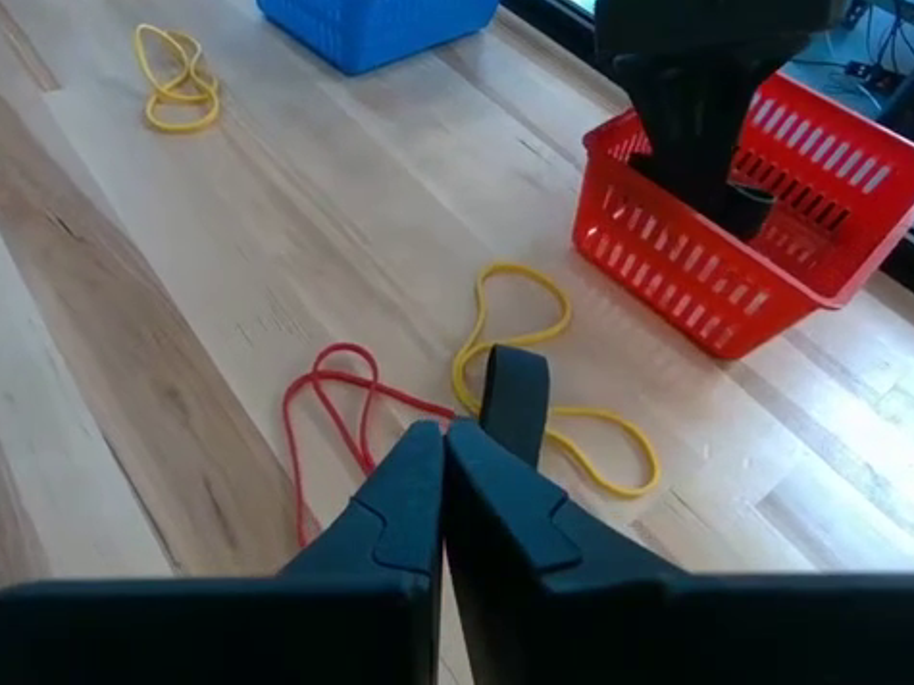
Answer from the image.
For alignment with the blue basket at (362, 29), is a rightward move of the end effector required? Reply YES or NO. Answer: NO
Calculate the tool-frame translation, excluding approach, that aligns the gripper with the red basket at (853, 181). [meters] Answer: 0.222 m right and 0.021 m up
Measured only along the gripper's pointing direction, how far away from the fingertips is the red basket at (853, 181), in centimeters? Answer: 22.3 cm
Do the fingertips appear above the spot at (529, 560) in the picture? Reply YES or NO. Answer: YES
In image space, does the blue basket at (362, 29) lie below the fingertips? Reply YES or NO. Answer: NO
